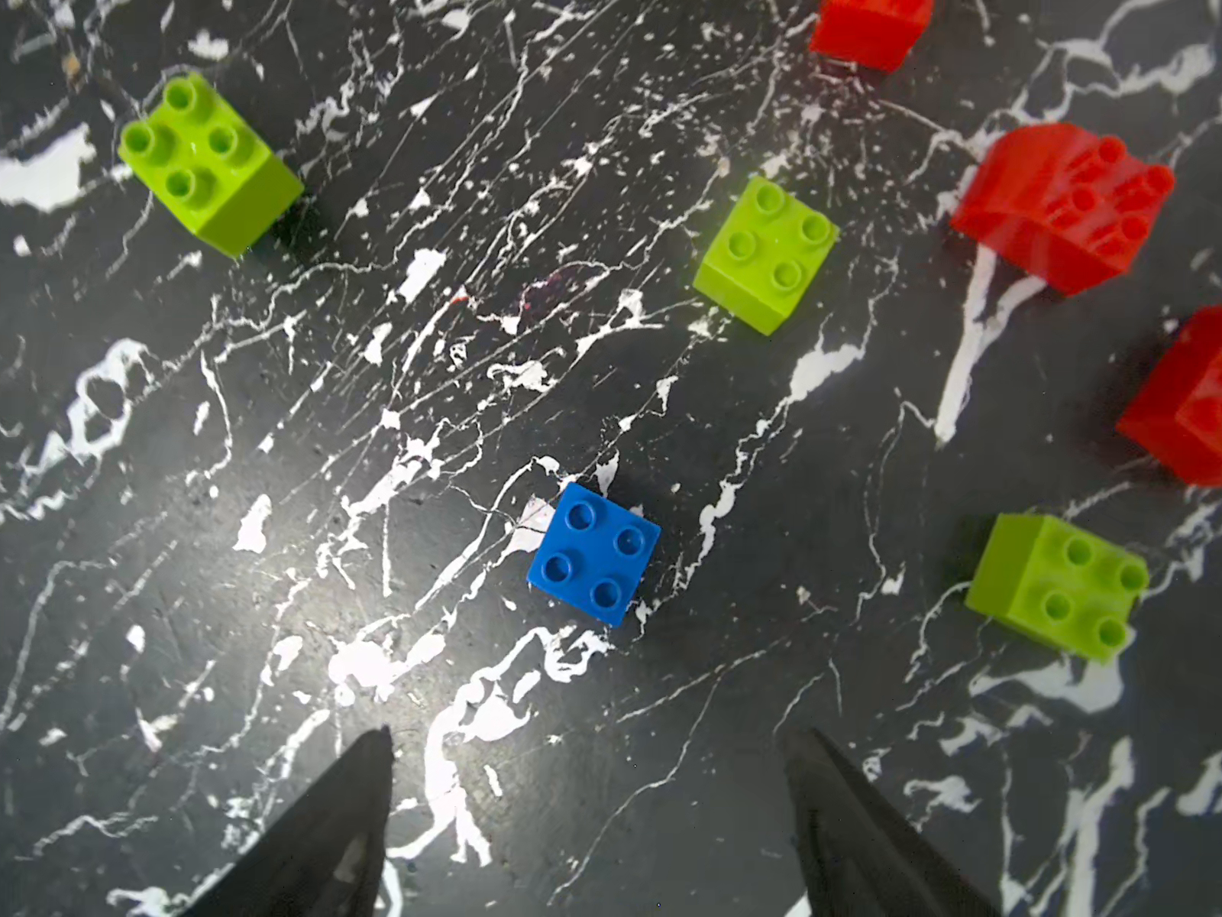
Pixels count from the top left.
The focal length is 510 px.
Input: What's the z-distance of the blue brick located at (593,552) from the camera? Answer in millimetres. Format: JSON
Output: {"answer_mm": 155}
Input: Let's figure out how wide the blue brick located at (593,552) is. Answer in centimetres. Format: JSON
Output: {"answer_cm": 3.2}
